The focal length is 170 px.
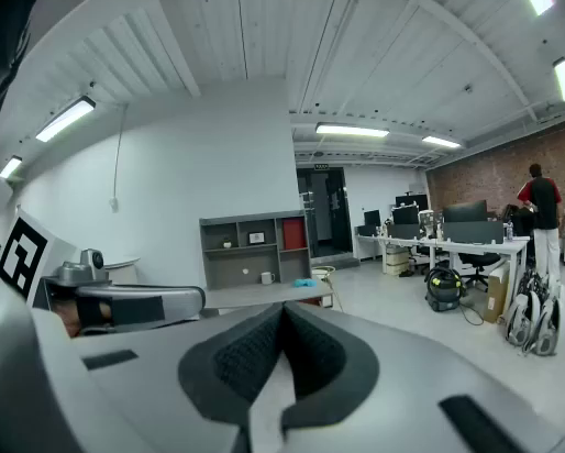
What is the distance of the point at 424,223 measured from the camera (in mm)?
2070

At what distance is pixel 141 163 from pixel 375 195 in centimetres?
501.7

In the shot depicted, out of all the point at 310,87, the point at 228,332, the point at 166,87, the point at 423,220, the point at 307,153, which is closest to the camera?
the point at 228,332

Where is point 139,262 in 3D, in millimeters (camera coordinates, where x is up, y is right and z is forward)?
(-368, -1434, 1348)

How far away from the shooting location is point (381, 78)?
4.749 feet

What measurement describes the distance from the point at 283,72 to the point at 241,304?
7.635 ft

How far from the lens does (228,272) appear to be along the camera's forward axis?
1.44 m

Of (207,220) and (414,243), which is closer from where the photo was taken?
(207,220)

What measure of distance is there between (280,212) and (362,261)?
12.270 ft

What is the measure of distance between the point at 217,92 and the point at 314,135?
79.38 inches

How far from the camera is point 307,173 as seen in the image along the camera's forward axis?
4.39 m

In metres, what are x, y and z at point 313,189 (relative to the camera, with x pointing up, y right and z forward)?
(1.037, 0.883, 4.533)

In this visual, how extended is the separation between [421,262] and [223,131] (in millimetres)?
4308

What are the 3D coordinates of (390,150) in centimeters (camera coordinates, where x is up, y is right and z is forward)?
(175.0, 249.3, 317.8)

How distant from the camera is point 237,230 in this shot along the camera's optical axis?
1.32 meters

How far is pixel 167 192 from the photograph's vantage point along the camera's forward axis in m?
1.39

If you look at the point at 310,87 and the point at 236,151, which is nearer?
the point at 236,151

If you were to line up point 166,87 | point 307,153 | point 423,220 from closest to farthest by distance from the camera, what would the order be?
1. point 166,87
2. point 423,220
3. point 307,153

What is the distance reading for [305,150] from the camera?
10.560 feet

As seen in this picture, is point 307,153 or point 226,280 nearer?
point 226,280

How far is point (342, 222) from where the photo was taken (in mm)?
4444

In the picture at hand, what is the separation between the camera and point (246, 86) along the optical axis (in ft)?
4.85

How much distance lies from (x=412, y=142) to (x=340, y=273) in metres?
3.56
